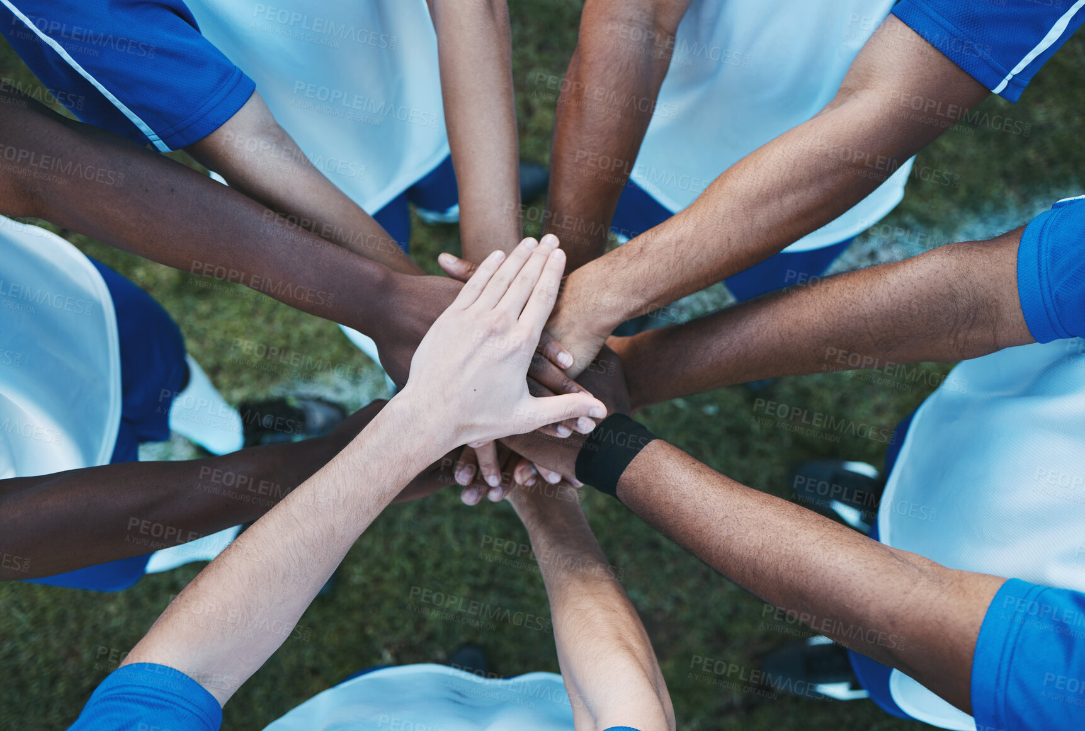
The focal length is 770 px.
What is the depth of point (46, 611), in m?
1.183
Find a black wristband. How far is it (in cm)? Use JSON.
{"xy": [611, 451], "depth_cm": 75.7}
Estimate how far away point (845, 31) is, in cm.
76.4
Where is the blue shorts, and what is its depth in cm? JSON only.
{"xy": [136, 406], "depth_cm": 91.0}
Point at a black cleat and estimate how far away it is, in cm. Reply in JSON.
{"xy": [840, 490], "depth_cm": 112.3}
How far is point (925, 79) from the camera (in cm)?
69.7
